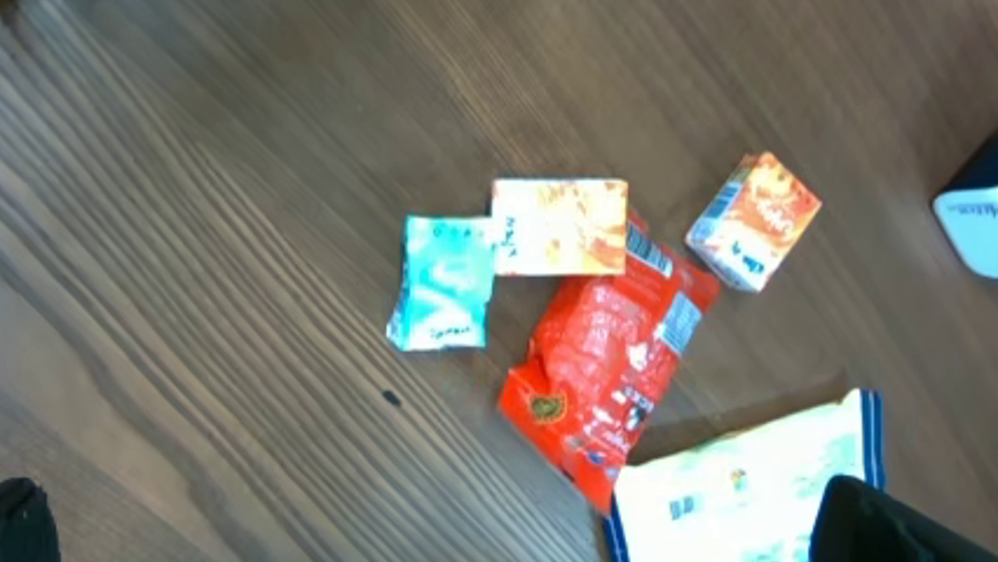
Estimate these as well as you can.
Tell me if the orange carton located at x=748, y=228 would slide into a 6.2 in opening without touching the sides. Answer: Yes.
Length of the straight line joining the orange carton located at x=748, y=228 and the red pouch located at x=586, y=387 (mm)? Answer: 145 mm.
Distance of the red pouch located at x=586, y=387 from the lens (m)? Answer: 0.430 m.
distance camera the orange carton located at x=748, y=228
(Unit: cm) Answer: 46.6 cm.
